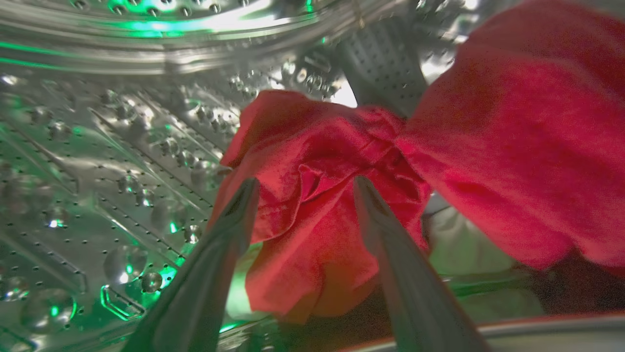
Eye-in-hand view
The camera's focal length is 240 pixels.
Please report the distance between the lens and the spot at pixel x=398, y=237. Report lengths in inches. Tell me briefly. From the viewpoint of this photo, the spot at pixel x=398, y=237 is 2.8 in away.
